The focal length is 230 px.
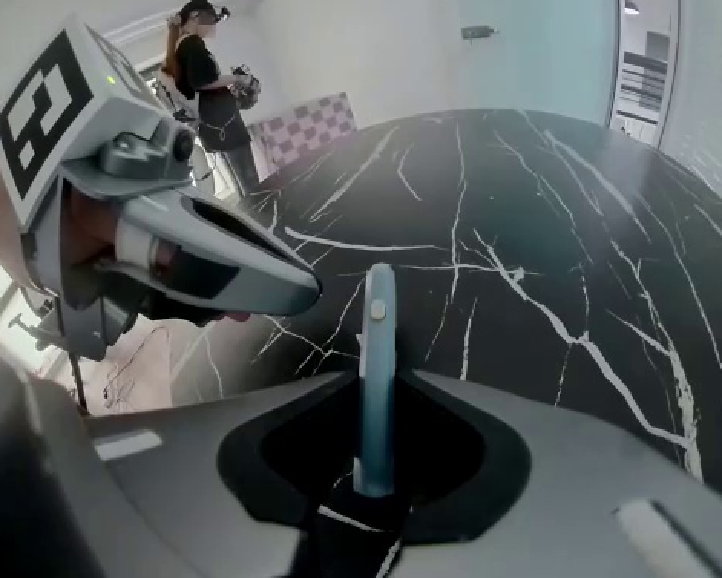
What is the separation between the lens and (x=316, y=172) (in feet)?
1.217

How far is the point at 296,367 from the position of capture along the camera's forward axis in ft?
0.486

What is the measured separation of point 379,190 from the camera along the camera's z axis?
0.869 feet

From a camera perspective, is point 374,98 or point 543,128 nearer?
point 543,128

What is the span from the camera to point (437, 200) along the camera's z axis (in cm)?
22.2

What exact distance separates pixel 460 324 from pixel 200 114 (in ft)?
5.052

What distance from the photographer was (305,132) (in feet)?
4.053

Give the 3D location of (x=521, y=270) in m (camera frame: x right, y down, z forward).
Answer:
(0.116, -0.011, 0.143)

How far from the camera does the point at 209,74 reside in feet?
2.536

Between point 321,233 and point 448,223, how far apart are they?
0.426ft

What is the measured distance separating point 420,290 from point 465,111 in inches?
23.31

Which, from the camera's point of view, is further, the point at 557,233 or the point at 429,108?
the point at 429,108

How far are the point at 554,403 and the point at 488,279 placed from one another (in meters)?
0.089

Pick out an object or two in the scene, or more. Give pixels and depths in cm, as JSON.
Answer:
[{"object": "knife", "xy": [379, 364], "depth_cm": 10.5}]

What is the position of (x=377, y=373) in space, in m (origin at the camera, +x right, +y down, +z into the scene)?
(0.007, 0.039, 0.104)

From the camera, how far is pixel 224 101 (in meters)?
0.951

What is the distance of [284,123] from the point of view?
111.3 cm

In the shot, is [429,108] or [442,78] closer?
[442,78]
